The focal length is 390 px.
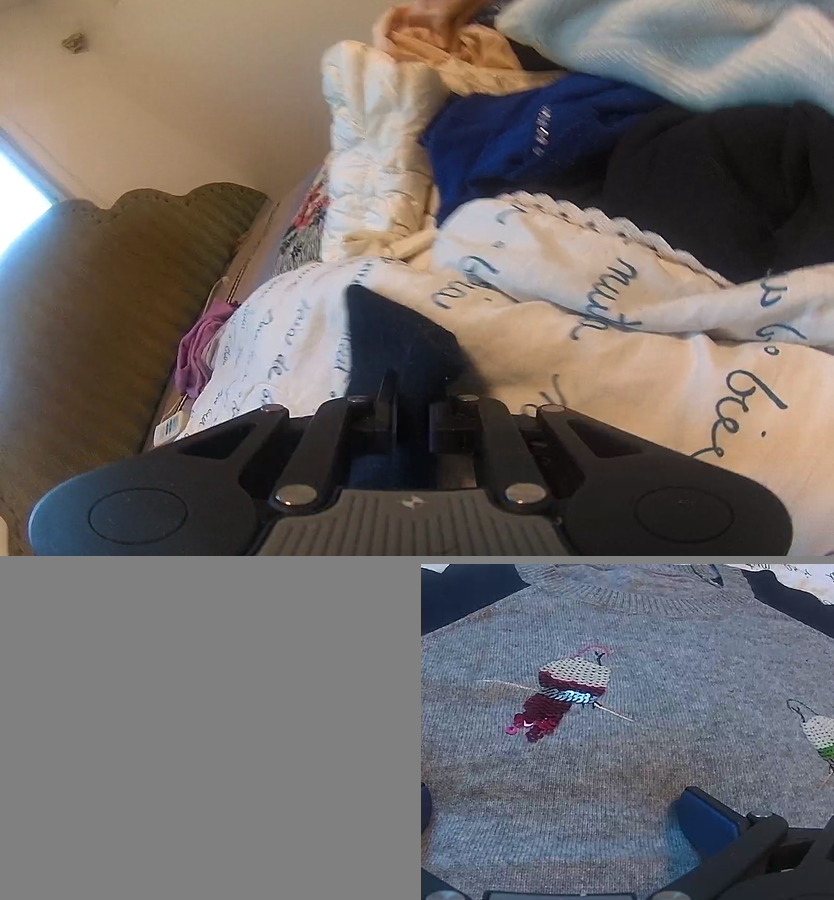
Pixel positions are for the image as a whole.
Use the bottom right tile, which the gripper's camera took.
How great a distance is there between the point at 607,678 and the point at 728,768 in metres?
0.076

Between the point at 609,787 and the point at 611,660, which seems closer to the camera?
the point at 609,787

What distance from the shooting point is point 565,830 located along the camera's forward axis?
0.129 m

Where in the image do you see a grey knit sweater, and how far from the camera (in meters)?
[616,765], 0.154 meters

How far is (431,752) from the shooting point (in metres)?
0.140

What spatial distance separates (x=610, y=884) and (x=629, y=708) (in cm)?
8.6

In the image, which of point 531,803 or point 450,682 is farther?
point 450,682

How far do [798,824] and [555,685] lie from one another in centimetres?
12.8

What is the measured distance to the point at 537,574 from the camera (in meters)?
0.260

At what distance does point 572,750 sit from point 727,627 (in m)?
0.156

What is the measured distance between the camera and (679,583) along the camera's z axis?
295 mm

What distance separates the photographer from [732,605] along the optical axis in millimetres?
283

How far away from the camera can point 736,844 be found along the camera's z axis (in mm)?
87

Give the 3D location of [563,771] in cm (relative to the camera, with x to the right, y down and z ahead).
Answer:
(-2.4, 1.5, 14.7)

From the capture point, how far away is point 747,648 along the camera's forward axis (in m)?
0.239

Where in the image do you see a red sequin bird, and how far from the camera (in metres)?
[564, 692], 0.180 metres

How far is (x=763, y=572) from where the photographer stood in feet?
1.123

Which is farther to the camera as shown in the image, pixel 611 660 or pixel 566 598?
pixel 566 598

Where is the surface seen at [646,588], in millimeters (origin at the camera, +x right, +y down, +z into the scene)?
(17, -105, 272)
